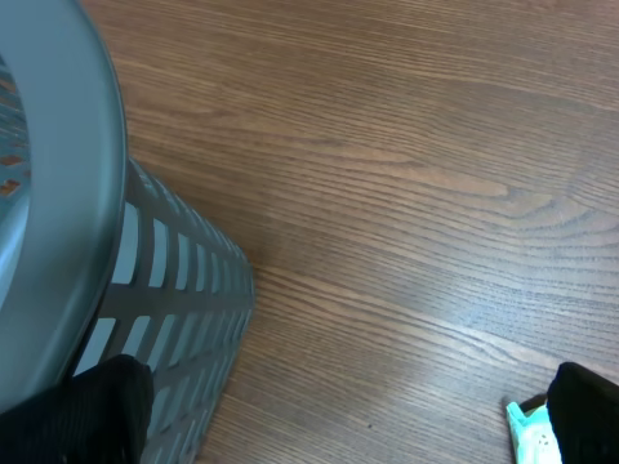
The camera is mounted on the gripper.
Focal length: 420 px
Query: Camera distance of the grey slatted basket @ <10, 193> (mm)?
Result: about 336 mm
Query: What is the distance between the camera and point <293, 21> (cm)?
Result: about 40.6 cm
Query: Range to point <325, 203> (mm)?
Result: about 366 mm
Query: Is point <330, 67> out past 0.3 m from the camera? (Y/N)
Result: Y
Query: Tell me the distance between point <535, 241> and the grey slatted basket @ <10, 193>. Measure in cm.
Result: about 41.2 cm
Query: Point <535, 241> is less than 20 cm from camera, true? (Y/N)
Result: N
